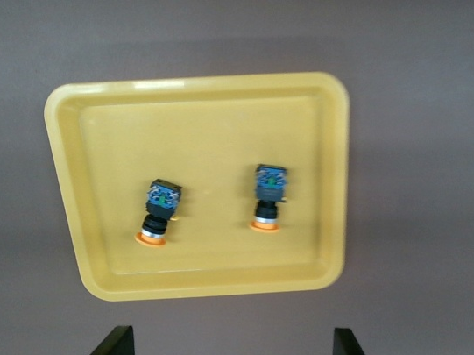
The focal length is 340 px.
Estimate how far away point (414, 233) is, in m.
0.456
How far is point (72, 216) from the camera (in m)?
0.404
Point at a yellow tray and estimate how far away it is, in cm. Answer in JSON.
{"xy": [198, 133], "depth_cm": 40.7}
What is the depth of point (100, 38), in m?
0.372
